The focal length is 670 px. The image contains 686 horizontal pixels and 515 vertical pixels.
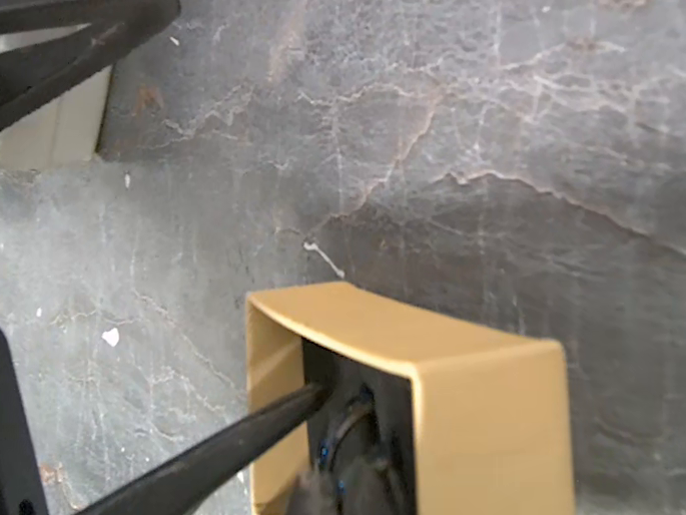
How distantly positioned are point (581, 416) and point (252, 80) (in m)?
0.115

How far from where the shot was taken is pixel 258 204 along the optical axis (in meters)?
0.189

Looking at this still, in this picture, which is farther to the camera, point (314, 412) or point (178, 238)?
point (178, 238)

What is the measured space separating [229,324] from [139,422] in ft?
0.212

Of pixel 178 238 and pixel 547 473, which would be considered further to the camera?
pixel 178 238

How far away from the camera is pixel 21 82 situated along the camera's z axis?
176 mm

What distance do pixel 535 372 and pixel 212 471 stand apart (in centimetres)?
6.4

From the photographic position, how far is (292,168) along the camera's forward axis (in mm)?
178

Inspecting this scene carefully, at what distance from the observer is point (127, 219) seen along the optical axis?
0.241m

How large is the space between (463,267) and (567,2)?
0.054 m

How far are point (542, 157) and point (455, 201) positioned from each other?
2.2cm

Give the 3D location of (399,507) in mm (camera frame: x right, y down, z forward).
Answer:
(8, 30, 99)

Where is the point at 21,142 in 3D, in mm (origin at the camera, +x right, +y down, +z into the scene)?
(-111, -38, 228)

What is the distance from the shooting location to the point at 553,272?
13.0 cm

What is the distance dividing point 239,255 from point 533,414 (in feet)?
0.387

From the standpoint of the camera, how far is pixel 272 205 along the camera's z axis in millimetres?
185

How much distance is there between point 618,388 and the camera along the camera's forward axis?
0.124 meters

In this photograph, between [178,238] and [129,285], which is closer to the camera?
[178,238]

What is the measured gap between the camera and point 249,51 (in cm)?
18.6

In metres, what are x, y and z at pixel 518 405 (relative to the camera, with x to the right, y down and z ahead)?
(0.023, 0.017, 0.094)

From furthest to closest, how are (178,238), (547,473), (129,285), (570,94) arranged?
1. (129,285)
2. (178,238)
3. (570,94)
4. (547,473)

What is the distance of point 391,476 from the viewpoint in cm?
10.4

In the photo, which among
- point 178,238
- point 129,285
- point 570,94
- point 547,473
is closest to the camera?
point 547,473
